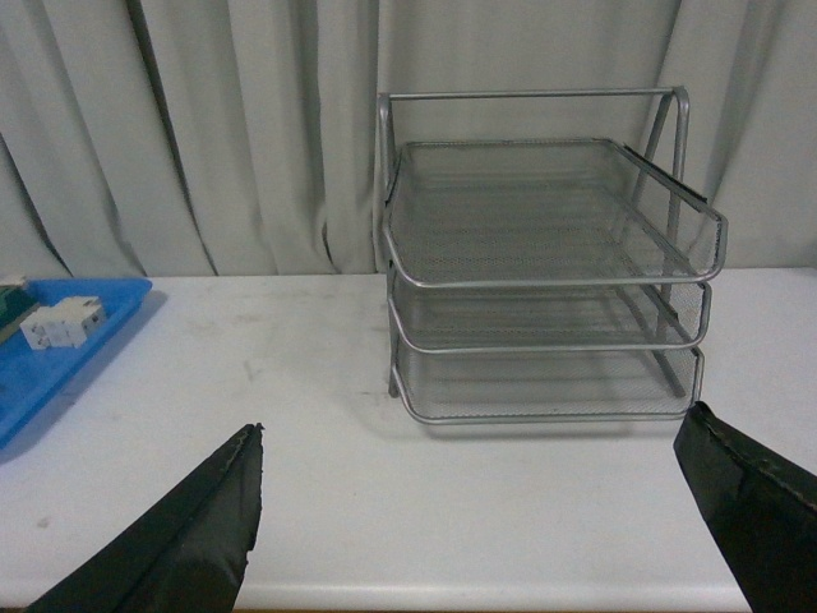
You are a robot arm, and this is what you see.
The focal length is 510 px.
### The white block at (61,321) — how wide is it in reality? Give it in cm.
Roughly 5.7 cm.

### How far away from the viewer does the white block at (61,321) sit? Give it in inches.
Maybe 21.8 in.

